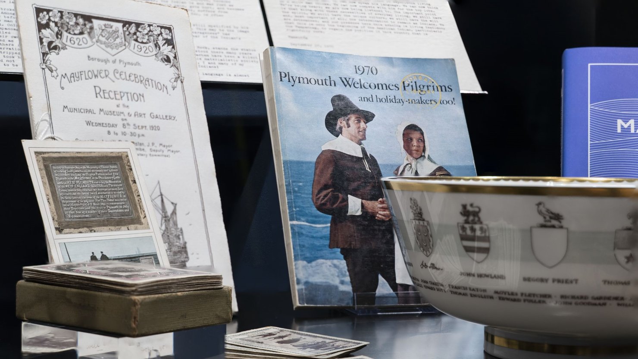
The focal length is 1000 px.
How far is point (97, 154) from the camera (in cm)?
76.5
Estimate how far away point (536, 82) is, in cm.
113.9
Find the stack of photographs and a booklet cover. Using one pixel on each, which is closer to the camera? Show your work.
Stack of photographs: at (122, 278), depth ≈ 63.7 cm
Booklet cover: at (353, 160), depth ≈ 83.3 cm
Depths: 63.7 < 83.3
Closer to the camera: stack of photographs
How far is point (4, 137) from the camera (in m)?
0.874
